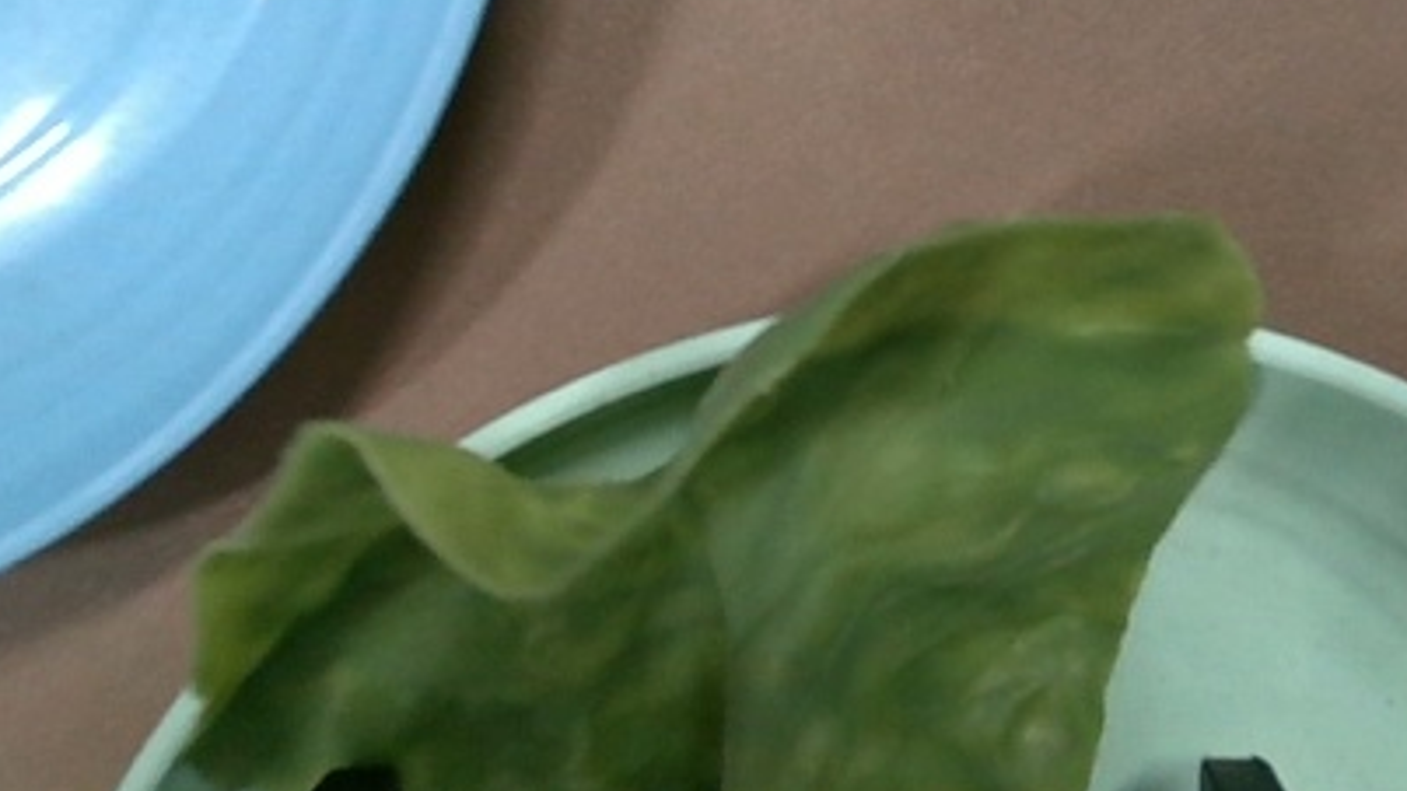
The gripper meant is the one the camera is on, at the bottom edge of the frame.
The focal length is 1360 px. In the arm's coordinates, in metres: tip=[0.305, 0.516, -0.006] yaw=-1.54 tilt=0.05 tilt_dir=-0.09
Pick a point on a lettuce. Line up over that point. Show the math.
Lettuce: pixel (782, 631)
Spot straight below the gripper: (804, 778)
Error right in the image ≈ 0.001 m
Error up in the image ≈ 0.029 m
Image right, in the arm's axes = (cos(yaw), sin(yaw)) = (cos(-1.54), sin(-1.54)) = (0.031, -1.000)
Image up, in the arm's axes = (-sin(yaw), cos(yaw)) = (1.000, 0.031)
Move = error right × image right + error up × image up = 0.001 × (0.031, -1.000) + 0.029 × (1.000, 0.031) = (0.029, 0.000) m
Target = tip + move = (0.305, 0.516) + (0.029, 0.000) = (0.334, 0.516) m
Distance to move = √(0.029² + 0.000²) = 0.029 m
Lined up already (within 0.02 m)? 0.029 ≥ 0.02, so no
